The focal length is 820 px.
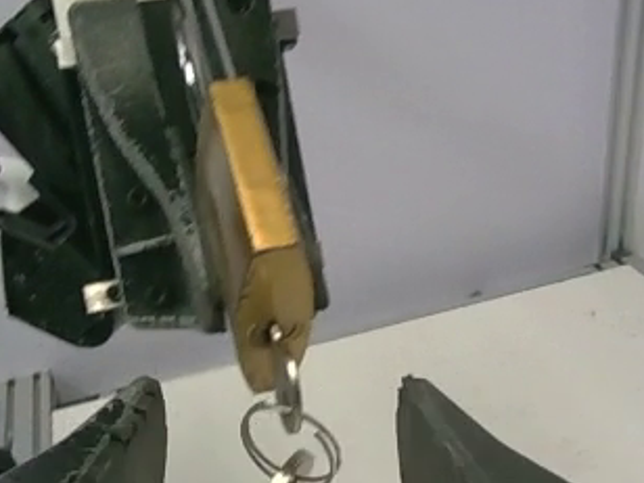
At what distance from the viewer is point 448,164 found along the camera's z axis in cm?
96.4

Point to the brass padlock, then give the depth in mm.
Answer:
(254, 239), 148 mm

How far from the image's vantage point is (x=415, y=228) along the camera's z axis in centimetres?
99.3

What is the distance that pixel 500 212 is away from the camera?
3.343ft

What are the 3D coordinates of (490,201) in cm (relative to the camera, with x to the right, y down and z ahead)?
(20.4, -4.7, 100.5)

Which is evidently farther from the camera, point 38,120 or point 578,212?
point 578,212

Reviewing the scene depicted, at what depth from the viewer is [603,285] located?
972mm

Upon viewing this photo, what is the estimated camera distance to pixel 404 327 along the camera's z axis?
0.94 meters

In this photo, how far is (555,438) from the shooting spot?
75.7cm

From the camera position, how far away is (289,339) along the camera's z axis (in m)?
0.17

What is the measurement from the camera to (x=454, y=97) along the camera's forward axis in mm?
926

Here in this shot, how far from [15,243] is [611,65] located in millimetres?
789

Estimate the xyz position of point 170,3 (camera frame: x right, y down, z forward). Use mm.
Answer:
(-49, -76, 264)

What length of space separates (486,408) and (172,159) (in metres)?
0.64

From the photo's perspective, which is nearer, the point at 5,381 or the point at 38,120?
the point at 38,120

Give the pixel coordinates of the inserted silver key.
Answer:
[289, 396]

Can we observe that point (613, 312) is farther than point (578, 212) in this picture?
No

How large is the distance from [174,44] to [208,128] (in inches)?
3.72

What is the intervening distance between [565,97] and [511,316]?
264 mm
